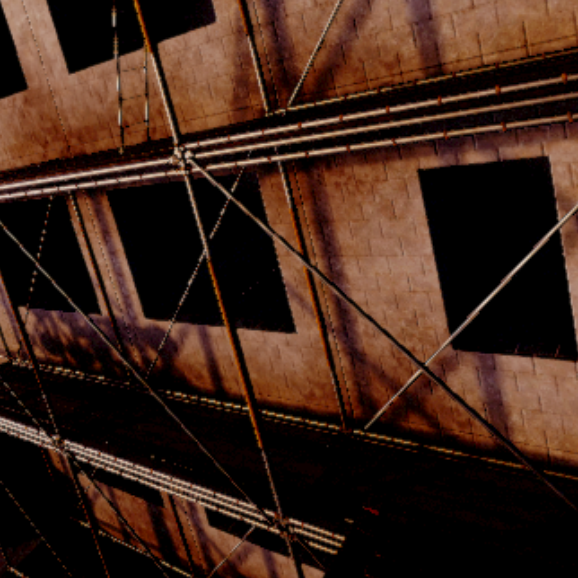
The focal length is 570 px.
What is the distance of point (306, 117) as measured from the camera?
5129mm

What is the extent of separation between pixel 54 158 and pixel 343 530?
6.68 m

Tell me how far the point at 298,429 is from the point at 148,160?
4177 mm

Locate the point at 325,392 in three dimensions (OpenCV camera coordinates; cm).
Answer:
(42, 127, 784)

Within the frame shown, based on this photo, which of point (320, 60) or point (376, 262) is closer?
point (320, 60)

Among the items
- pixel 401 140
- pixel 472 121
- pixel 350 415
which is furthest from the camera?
pixel 350 415

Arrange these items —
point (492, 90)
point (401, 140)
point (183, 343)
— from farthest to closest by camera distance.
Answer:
point (183, 343), point (401, 140), point (492, 90)

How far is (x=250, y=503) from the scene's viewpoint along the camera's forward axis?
6.72 metres

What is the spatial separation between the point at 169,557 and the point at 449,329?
842 cm

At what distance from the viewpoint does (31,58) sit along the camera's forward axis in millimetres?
8037

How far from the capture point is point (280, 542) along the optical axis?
33.3 feet

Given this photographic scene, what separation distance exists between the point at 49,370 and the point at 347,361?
668 cm

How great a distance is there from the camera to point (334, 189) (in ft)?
21.0

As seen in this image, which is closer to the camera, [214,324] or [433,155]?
[433,155]

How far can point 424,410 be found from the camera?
23.4 ft

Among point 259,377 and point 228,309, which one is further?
point 259,377

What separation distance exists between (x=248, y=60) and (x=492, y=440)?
494 centimetres

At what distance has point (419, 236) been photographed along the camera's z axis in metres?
6.14

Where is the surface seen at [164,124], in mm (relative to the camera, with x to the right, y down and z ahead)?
(-1670, -2187, 7249)

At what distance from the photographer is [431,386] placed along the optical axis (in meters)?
6.93

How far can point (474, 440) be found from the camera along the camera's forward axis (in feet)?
22.8

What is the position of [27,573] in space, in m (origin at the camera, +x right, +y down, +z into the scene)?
(-5.57, 5.88, 12.60)

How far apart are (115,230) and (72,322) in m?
2.69
